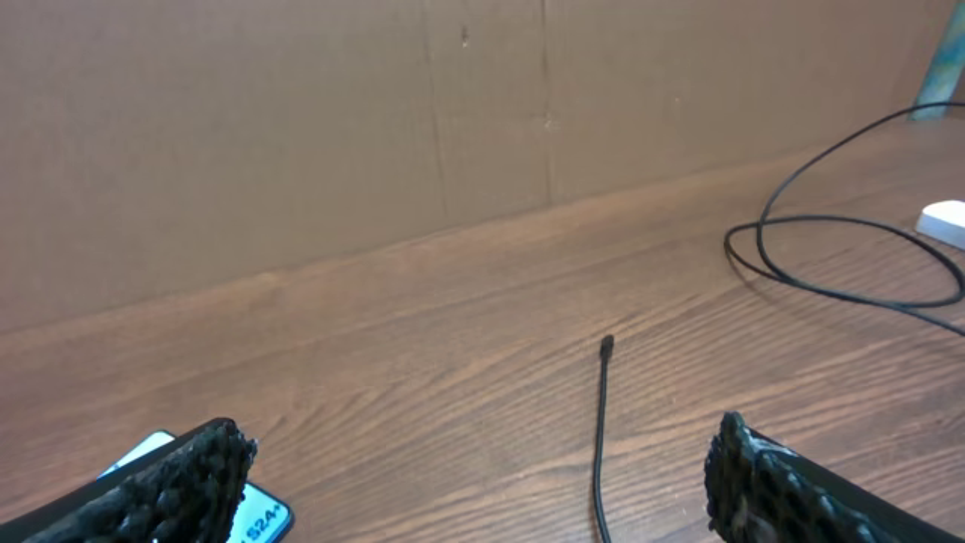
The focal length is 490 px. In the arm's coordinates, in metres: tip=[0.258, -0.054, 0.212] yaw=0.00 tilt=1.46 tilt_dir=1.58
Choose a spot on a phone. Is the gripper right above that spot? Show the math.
Phone: pixel (263, 522)
Going straight down, the gripper lands: below the image
Error right in the image ~ -0.159 m
Error up in the image ~ 0.115 m
Image right, in the arm's axes = (cos(yaw), sin(yaw)) = (cos(0.00), sin(0.00)) = (1.000, 0.000)
Image up, in the arm's axes = (-sin(yaw), cos(yaw)) = (0.000, 1.000)
Move = error right * image right + error up * image up = -0.159 * (1.000, 0.000) + 0.115 * (0.000, 1.000) = (-0.159, 0.115) m
Target = tip + move = (0.258, -0.054) + (-0.159, 0.115) = (0.099, 0.061) m
Length of the move = sqrt((-0.159)**2 + 0.115**2) = 0.196 m
Lined up (within 0.02 m)? 0.196 >= 0.02, so no
